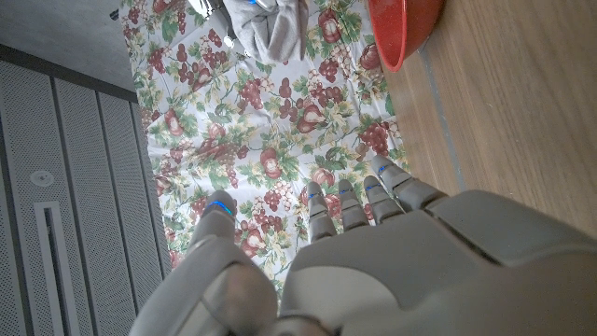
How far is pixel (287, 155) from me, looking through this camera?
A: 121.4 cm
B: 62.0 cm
B
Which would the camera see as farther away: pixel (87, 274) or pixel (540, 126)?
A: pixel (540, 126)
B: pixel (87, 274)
B
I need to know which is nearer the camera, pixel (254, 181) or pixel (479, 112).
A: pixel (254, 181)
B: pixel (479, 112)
B
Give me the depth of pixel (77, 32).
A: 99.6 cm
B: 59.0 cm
A
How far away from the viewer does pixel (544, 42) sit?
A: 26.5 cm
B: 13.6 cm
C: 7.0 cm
B
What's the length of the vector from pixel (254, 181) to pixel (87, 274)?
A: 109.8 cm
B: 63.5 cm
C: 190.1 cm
A
